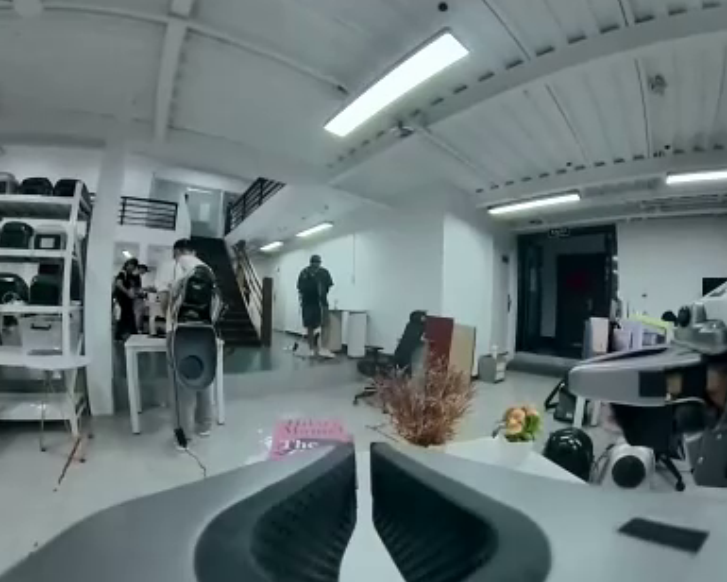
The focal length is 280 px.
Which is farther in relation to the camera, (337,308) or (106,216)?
(337,308)

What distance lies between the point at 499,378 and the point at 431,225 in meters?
2.507

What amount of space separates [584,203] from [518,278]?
1768 mm

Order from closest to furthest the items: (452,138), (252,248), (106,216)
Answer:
(106,216) → (452,138) → (252,248)

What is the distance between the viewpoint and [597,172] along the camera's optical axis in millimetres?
2738

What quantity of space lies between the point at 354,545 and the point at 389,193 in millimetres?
4282

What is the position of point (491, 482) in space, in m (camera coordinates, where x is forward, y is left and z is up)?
(0.064, -0.035, -0.052)

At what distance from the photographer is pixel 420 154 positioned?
302.9 centimetres

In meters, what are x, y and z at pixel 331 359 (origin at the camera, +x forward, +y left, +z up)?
(4.042, 0.467, -1.005)

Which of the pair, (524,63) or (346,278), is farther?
(346,278)

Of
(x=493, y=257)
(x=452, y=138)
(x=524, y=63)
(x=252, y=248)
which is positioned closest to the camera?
(x=524, y=63)

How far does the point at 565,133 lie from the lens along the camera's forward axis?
2.282m

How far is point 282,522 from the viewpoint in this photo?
60 millimetres

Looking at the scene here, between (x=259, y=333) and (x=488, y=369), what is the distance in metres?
3.889

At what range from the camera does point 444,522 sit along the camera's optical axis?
6.2 cm

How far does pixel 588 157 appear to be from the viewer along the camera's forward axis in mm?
2604

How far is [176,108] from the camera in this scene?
2099 millimetres

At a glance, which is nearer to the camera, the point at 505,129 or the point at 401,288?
the point at 505,129

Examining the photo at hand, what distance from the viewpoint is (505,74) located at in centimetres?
167.2

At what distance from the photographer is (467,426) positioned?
7.864 ft

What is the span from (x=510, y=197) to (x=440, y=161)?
1197mm

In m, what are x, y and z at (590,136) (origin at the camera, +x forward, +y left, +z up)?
(2.247, -2.258, 1.568)

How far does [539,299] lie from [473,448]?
5.102 metres
